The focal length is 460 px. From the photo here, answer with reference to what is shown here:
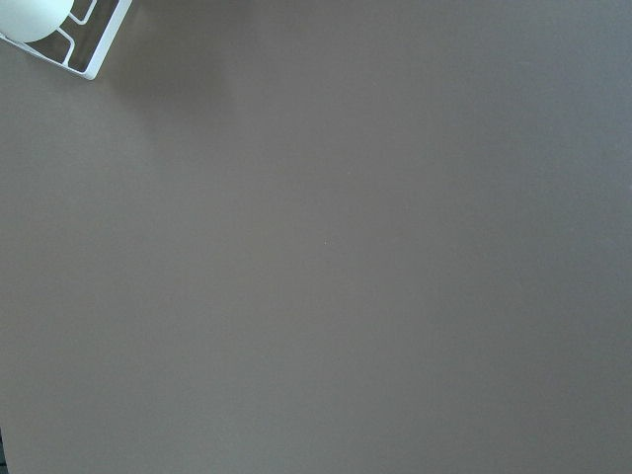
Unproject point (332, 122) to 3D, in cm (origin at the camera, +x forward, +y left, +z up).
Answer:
(40.5, -1.4, 10.3)

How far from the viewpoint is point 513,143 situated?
1.263ft

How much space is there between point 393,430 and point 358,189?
0.204 m

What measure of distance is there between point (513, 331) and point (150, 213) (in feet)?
1.084

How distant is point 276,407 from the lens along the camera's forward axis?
0.393 meters

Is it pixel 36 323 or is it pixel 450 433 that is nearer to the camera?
pixel 450 433

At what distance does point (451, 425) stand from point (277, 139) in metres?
0.283

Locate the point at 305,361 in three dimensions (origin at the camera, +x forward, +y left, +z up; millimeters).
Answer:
(393, 9, -105)

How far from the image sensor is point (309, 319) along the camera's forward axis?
1.296 feet

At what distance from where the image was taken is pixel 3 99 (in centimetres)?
44.5

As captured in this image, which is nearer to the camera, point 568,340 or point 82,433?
point 568,340

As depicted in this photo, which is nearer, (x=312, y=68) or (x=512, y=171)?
(x=512, y=171)

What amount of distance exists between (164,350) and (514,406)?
0.985 feet

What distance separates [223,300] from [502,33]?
334mm

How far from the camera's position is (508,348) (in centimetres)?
37.4

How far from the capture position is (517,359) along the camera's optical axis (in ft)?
1.223

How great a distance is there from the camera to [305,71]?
411 mm

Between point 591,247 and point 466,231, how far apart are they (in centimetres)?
9.9

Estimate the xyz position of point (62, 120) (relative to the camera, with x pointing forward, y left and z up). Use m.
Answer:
(0.436, 0.241, 0.113)

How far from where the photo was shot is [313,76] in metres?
0.410

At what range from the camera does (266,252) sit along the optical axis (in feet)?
1.325
